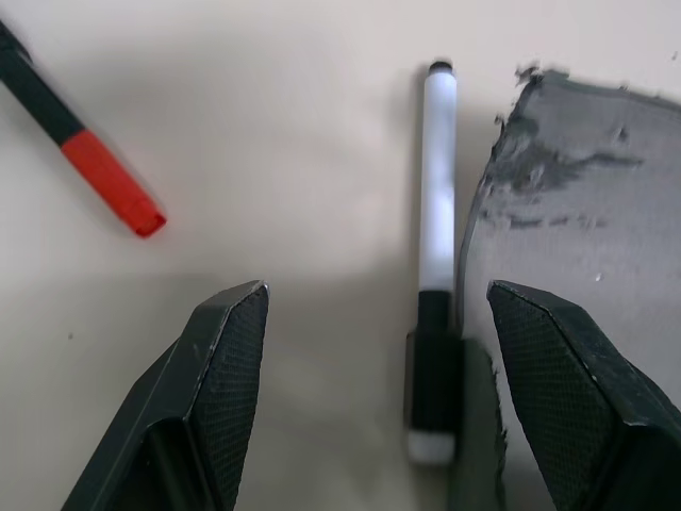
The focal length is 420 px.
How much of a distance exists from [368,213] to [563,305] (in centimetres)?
6.4

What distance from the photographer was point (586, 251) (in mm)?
120

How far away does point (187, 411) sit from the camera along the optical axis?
0.192ft

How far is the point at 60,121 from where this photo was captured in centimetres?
12.2

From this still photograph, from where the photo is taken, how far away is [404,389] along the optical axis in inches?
4.46

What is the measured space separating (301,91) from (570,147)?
86mm

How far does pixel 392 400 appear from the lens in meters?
0.113

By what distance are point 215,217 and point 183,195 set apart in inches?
0.49

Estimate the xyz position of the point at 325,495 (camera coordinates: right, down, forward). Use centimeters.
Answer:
(-0.4, 6.0, 10.5)

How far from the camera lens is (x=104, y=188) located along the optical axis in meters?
0.118

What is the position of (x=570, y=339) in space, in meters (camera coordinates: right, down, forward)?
(0.038, 0.014, 0.069)

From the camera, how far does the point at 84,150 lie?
0.120 meters

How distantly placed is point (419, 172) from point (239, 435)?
0.091 meters

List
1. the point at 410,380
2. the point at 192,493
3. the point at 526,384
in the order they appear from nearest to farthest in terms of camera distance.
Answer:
the point at 192,493, the point at 526,384, the point at 410,380

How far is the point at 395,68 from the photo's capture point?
141mm

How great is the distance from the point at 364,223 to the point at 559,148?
62 mm

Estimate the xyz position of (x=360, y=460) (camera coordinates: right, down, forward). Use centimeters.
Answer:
(0.5, 5.3, 10.8)

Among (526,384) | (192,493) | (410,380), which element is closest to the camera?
(192,493)

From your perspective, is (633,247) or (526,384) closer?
(526,384)

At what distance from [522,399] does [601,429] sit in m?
0.024

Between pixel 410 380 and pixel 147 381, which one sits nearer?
pixel 147 381

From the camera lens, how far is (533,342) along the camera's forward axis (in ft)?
0.264
